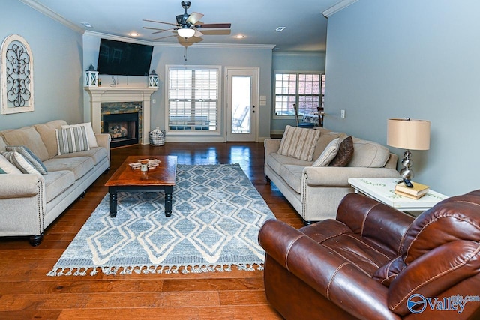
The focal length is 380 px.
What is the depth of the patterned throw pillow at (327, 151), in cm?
394.1
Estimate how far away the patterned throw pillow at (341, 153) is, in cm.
398.8
